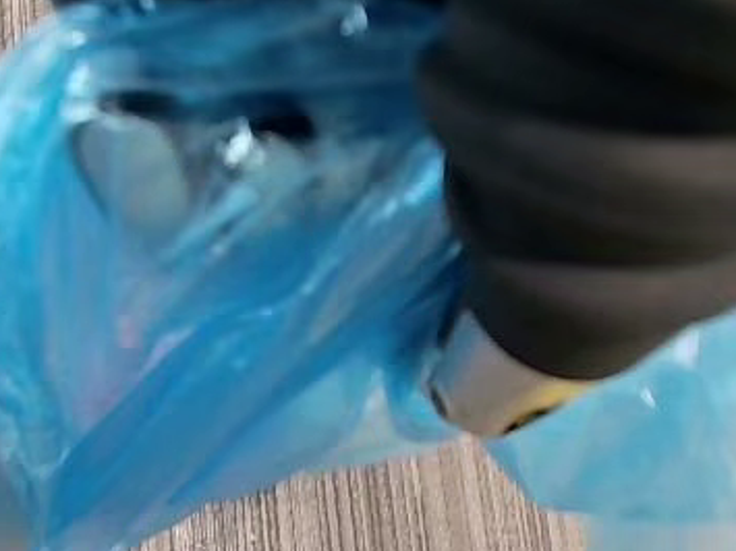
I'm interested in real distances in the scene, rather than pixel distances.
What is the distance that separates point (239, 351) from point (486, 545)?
0.612 meters

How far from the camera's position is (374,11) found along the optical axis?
0.250 feet

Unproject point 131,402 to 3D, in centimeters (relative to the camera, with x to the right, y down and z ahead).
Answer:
(-3.9, 2.1, 10.0)

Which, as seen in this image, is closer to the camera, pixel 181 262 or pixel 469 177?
pixel 469 177

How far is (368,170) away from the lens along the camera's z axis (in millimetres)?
85

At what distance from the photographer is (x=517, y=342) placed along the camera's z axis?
3.02 inches

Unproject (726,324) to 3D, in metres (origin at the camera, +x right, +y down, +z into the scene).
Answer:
(0.073, 0.010, 0.130)

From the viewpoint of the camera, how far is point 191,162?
3.27 inches

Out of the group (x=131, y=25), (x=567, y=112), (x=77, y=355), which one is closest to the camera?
(x=567, y=112)

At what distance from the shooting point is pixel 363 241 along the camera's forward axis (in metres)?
0.089

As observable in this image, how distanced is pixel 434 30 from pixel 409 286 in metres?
0.035

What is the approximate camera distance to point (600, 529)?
0.146 m

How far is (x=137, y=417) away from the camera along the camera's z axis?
101mm

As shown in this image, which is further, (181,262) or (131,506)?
(131,506)

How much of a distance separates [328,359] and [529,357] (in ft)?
0.113

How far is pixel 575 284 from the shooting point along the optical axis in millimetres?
66

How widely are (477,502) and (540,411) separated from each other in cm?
58.9

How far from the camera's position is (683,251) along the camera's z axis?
59 millimetres

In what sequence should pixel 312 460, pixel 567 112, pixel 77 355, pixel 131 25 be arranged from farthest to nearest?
pixel 312 460, pixel 77 355, pixel 131 25, pixel 567 112

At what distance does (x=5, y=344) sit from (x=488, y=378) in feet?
0.265

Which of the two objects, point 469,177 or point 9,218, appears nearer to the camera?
point 469,177

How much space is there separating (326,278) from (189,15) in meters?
0.036

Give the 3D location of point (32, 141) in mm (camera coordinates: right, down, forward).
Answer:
(-44, -17, 85)
